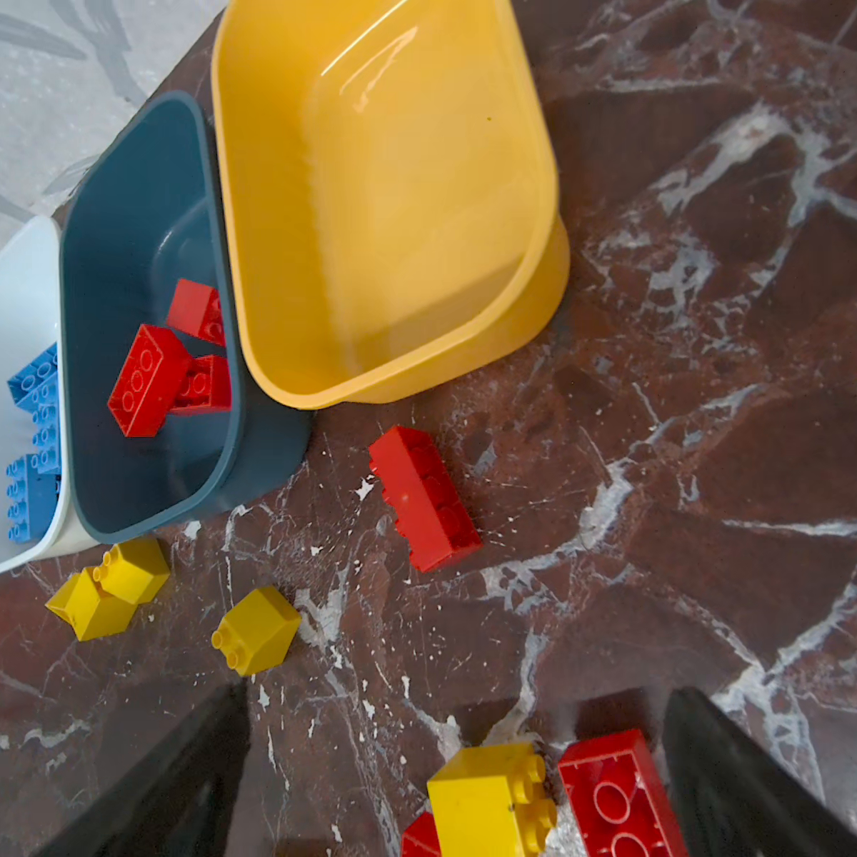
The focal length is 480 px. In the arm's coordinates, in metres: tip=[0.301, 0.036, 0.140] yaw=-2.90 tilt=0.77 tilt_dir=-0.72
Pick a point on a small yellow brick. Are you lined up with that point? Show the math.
Small yellow brick: pixel (254, 635)
Going straight down, the gripper lands at: (603, 598)
Offset right in the picture: about -0.189 m
Offset up in the picture: about -0.032 m
Picture right, in the arm's axes = (cos(yaw), sin(yaw)) = (cos(-2.90), sin(-2.90)) = (-0.971, -0.239)
Picture up, in the arm's axes = (-sin(yaw), cos(yaw)) = (0.239, -0.971)
Move = offset right * picture right + offset up * picture up = -0.189 * (-0.971, -0.239) + (-0.032) * (0.239, -0.971) = (0.176, 0.076) m
Target = tip + move = (0.301, 0.036) + (0.176, 0.076) = (0.477, 0.112) m
Distance to move = sqrt(0.176^2 + 0.076^2) = 0.192 m
Lined up (within 0.02 m)? 0.192 >= 0.02, so no
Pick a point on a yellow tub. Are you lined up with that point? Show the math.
Yellow tub: pixel (388, 168)
Going straight down, the gripper lands at: (603, 598)
Offset right in the picture: about -0.112 m
Offset up in the picture: about 0.221 m
Picture right, in the arm's axes = (cos(yaw), sin(yaw)) = (cos(-2.90), sin(-2.90)) = (-0.971, -0.239)
Picture up, in the arm's axes = (-sin(yaw), cos(yaw)) = (0.239, -0.971)
Move = offset right * picture right + offset up * picture up = -0.112 * (-0.971, -0.239) + 0.221 * (0.239, -0.971) = (0.162, -0.188) m
Target = tip + move = (0.301, 0.036) + (0.162, -0.188) = (0.463, -0.152) m
Distance to move = sqrt(0.162^2 + (-0.188)^2) = 0.248 m
Lined up (within 0.02 m)? 0.248 >= 0.02, so no
